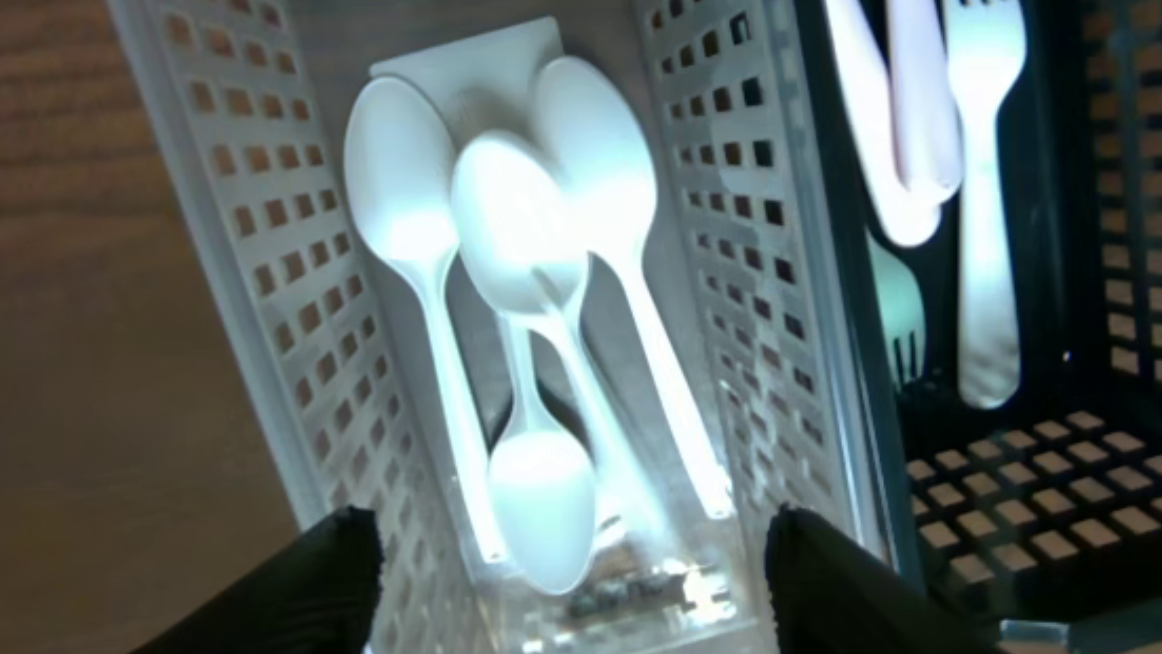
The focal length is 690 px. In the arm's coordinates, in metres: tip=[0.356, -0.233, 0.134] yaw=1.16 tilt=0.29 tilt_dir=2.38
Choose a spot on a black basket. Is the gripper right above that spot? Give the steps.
Black basket: at (1063, 503)
Going straight down, the gripper lands at: (521, 330)
Gap right in the picture ~ 0.156 m
Gap up in the picture ~ -0.042 m
Picture right, in the arm's axes = (cos(yaw), sin(yaw)) = (cos(1.16), sin(1.16)) = (0.399, 0.917)
Picture up, in the arm's axes = (-sin(yaw), cos(yaw)) = (-0.917, 0.399)
Move = gap right * picture right + gap up * picture up = 0.156 * (0.399, 0.917) + (-0.042) * (-0.917, 0.399) = (0.101, 0.126) m
New position = tip + move = (0.356, -0.233) + (0.101, 0.126) = (0.457, -0.107) m
Distance to move = sqrt(0.101**2 + 0.126**2) = 0.161 m
Lined up (within 0.02 m)? 0.161 >= 0.02, so no
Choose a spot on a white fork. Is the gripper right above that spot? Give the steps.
White fork: at (985, 20)
Going straight down, the gripper lands at: (521, 330)
Gap right in the picture ~ 0.143 m
Gap up in the picture ~ 0.099 m
Picture right, in the arm's axes = (cos(yaw), sin(yaw)) = (cos(1.16), sin(1.16)) = (0.399, 0.917)
Picture up, in the arm's axes = (-sin(yaw), cos(yaw)) = (-0.917, 0.399)
Move = gap right * picture right + gap up * picture up = 0.143 * (0.399, 0.917) + 0.099 * (-0.917, 0.399) = (-0.034, 0.171) m
New position = tip + move = (0.356, -0.233) + (-0.034, 0.171) = (0.322, -0.062) m
Distance to move = sqrt((-0.034)**2 + 0.171**2) = 0.174 m
Lined up (within 0.02 m)? 0.174 >= 0.02, so no
